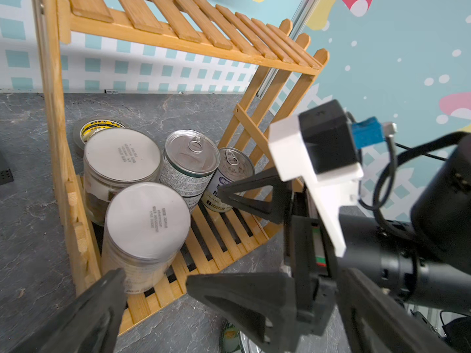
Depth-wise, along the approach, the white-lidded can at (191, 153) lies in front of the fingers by 0.201 meters.
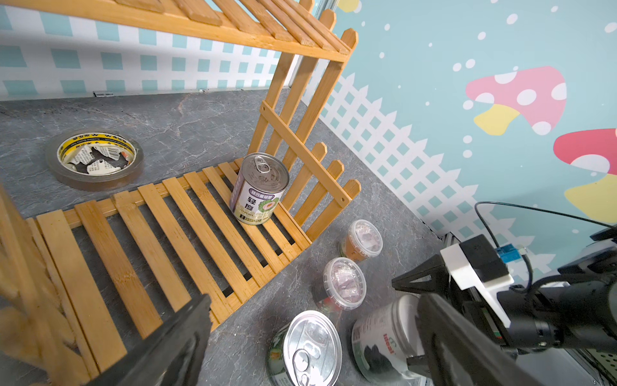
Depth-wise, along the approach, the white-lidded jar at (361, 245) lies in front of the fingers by 0.232 meters.
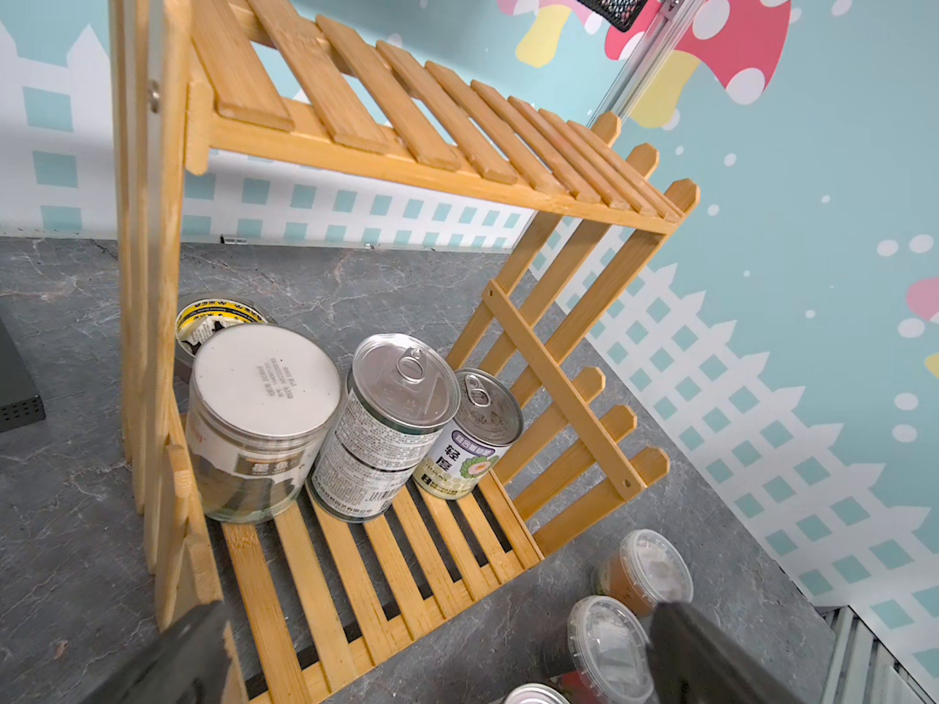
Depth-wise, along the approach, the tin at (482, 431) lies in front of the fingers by 0.231 meters.
